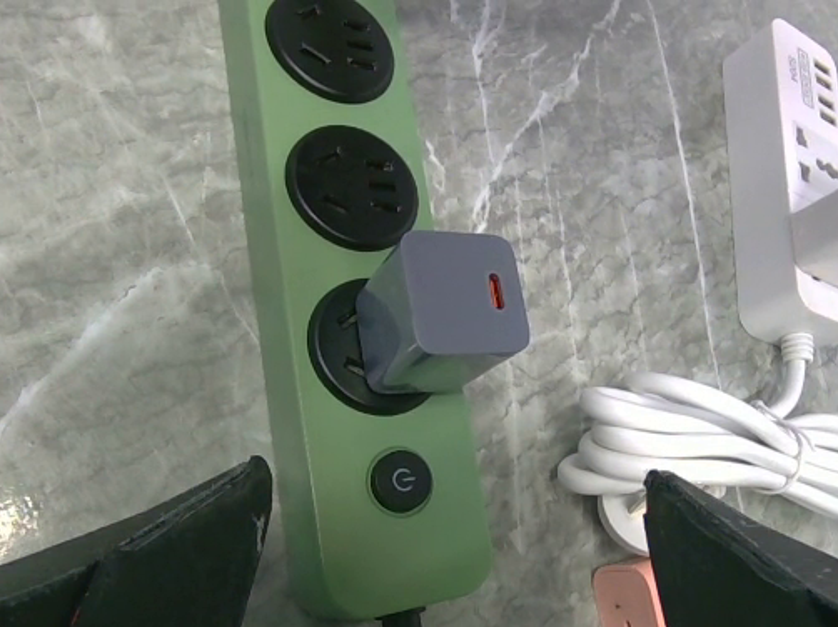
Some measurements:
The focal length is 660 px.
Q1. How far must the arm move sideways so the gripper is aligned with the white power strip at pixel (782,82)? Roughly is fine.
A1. right 0.14 m

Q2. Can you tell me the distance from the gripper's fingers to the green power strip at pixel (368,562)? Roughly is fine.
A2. 0.03 m

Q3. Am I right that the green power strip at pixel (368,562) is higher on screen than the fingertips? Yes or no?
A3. no

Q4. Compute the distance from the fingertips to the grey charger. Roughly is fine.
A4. 0.04 m

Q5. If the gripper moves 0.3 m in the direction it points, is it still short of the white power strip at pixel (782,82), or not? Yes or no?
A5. no

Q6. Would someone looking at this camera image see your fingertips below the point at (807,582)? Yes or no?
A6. no

